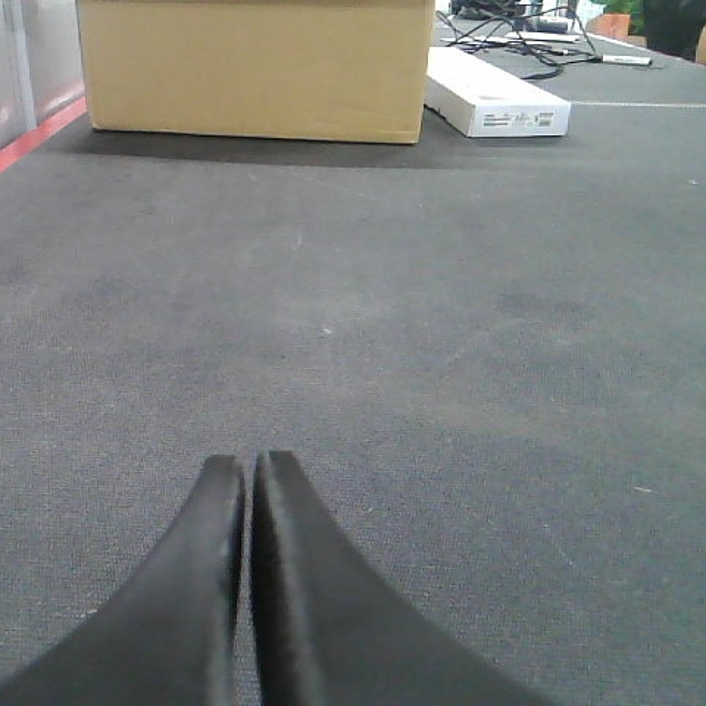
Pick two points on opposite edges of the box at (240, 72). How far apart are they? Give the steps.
Physical size ≈ 45.0 cm
Edges: (84, 72), (425, 72)
Apparent size = 425 − 84 = 341 px
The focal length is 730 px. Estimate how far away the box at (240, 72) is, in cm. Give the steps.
Depth = focal length × physical size ÷ apparent size = 730 × 45.0 ÷ 341 = 96.3 cm
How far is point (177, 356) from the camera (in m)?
0.477
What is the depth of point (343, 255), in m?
0.638
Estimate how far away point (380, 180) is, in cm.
84.6
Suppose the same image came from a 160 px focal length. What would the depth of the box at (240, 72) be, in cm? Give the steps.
Depth = focal length × physical size ÷ apparent size = 160 × 45.0 ÷ 341 = 21.1 cm
